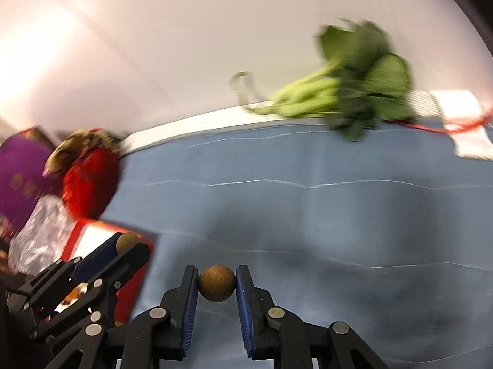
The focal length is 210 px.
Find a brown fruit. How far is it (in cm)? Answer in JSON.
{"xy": [217, 280], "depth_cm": 11.2}
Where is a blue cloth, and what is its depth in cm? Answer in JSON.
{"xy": [382, 234], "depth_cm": 13.4}
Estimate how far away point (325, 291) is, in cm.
14.6
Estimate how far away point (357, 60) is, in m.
0.126
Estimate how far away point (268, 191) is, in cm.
21.6
